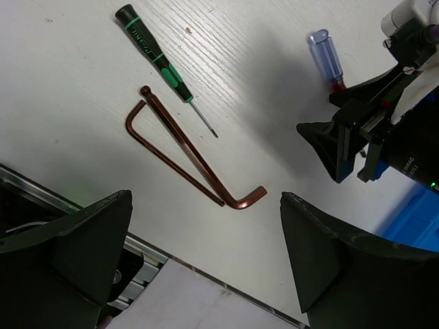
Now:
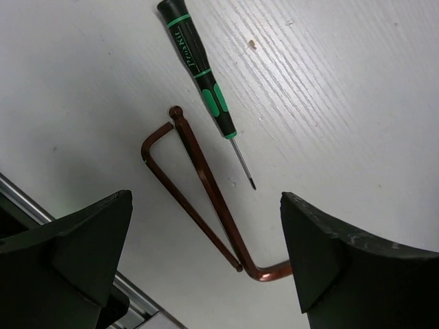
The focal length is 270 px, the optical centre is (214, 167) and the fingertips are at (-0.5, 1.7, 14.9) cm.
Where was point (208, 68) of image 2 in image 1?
[161, 53]
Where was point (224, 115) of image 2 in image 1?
[181, 85]
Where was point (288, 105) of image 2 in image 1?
[225, 69]
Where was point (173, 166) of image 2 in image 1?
[153, 133]
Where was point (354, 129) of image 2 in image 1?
[276, 77]
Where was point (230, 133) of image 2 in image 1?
[188, 97]
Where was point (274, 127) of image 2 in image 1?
[219, 87]
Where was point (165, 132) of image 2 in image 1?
[141, 108]
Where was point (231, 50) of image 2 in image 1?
[174, 37]
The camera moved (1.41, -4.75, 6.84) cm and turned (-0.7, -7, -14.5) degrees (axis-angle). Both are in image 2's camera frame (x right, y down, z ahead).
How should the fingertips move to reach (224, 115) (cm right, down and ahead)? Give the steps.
In image 1: (181, 85)
Lens distortion: small
Without the rotation = (181, 85) rotated by (0.7, 7, 14.5) degrees = (236, 80)
Parallax in y = 80 - 115 = -35 px
Pixels from centre = 80 - 167 = -87 px
Depth = (focal length * move down - pixels from centre * move ahead) / parallax = (270 * (-4.75) - (-87) * 6.84) / (-35) = (-1282.5 - (-595.08)) / (-35) = -687.42 / (-35) = 19.6 cm
Right of the camera = (x - centre x) * depth / focal length = (224 - 214) * 19.6 / 270 = 0.7 cm
Down from the camera = (y - centre y) * depth / focal length = (115 - 167) * 19.6 / 270 = -3.8 cm
Offset = (right, down, depth) - fingertips = (0.7, -3.8, 19.6) - (-0.5, 1.7, 14.9) = (1.2, -5.5, 4.7) cm
Between the fingers? no
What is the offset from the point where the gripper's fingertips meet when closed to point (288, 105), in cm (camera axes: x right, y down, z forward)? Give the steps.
In image 1: (225, 69)
Lens distortion: small
Without the rotation = (225, 69) rotated by (0.7, 7, 14.5) degrees = (283, 74)
Parallax in y = 74 - 105 = -31 px
Pixels from centre = 74 - 167 = -93 px
Depth = (focal length * move down - pixels from centre * move ahead) / parallax = (270 * (-4.75) - (-93) * 6.84) / (-31) = (-1282.5 - (-636.12)) / (-31) = -646.38 / (-31) = 20.9 cm
Right of the camera = (x - centre x) * depth / focal length = (288 - 214) * 20.9 / 270 = 5.7 cm
Down from the camera = (y - centre y) * depth / focal length = (105 - 167) * 20.9 / 270 = -4.8 cm
Offset = (right, down, depth) - fingertips = (5.7, -4.8, 20.9) - (-0.5, 1.7, 14.9) = (6.2, -6.5, 6.0) cm
Between the fingers? no
